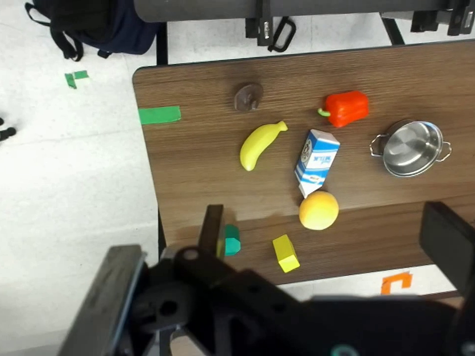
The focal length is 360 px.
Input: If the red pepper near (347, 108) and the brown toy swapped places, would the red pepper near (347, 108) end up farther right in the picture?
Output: no
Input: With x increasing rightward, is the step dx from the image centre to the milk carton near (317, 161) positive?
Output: yes
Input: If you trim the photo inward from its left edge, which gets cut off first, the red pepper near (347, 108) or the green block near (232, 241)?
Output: the green block
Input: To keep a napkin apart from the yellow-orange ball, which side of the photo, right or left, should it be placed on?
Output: left
